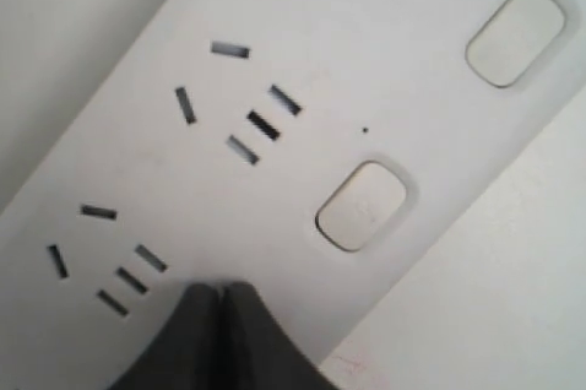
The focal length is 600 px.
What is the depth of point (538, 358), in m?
0.131
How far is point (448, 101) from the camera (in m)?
0.106
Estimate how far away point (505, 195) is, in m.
0.124
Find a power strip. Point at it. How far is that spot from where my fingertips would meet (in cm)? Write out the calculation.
Where the fingertips would meet: pixel (220, 361), depth ≈ 12.0 cm
Power strip: pixel (318, 52), depth ≈ 10.5 cm
Ahead = object depth − fingertip depth = 10.5 − 12.0 = -1.5 cm
Right of the fingertips ≈ 1.7 cm
Down from the fingertips ≈ -5.8 cm
Straight-line distance = √(ahead² + right² + down²) = √((-1.5)² + 1.7² + (-5.8)²) = 6.2 cm
